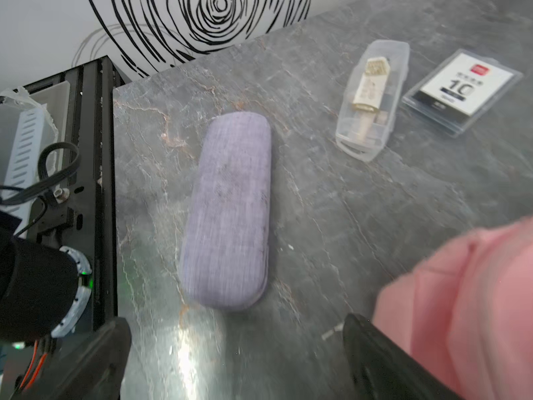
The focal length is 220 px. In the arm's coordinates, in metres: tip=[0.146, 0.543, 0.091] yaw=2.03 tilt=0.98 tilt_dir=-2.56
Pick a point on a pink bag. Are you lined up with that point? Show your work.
Pink bag: at (493, 295)
Going straight down, the gripper lands at: (251, 327)
Error right in the picture ≈ 0.105 m
Error up in the picture ≈ 0.009 m
Picture right, in the arm's axes = (cos(yaw), sin(yaw)) = (cos(2.03), sin(2.03)) = (-0.443, 0.896)
Picture up, in the arm's axes = (-sin(yaw), cos(yaw)) = (-0.896, -0.443)
Move = error right × picture right + error up × picture up = 0.105 × (-0.443, 0.896) + 0.009 × (-0.896, -0.443) = (-0.055, 0.090) m
Goal = tip + move = (0.146, 0.543) + (-0.055, 0.090) = (0.091, 0.633) m
Length of the move = √((-0.055)² + 0.090²) = 0.105 m
Lined up (within 0.02 m)? 0.105 ≥ 0.02, so no
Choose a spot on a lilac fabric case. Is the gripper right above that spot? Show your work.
Lilac fabric case: at (227, 211)
Going straight down, the gripper lands at: (251, 327)
Error right in the picture ≈ -0.011 m
Error up in the picture ≈ 0.070 m
Picture right, in the arm's axes = (cos(yaw), sin(yaw)) = (cos(2.03), sin(2.03)) = (-0.443, 0.896)
Picture up, in the arm's axes = (-sin(yaw), cos(yaw)) = (-0.896, -0.443)
Move = error right × picture right + error up × picture up = -0.011 × (-0.443, 0.896) + 0.070 × (-0.896, -0.443) = (-0.058, -0.041) m
Goal = tip + move = (0.146, 0.543) + (-0.058, -0.041) = (0.088, 0.502) m
Length of the move = √((-0.058)² + (-0.041)²) = 0.071 m
Lined up (within 0.02 m)? 0.071 ≥ 0.02, so no
